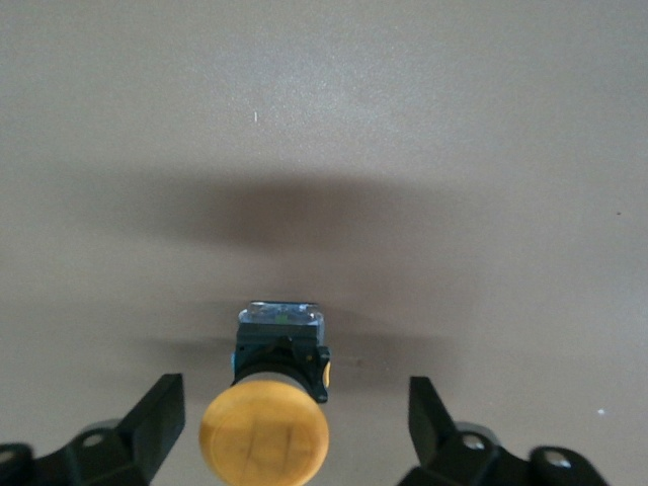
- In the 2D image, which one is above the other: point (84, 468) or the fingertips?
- the fingertips
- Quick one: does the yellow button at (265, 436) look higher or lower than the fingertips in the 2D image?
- lower
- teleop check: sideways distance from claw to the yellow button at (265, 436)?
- 0.7 cm to the left
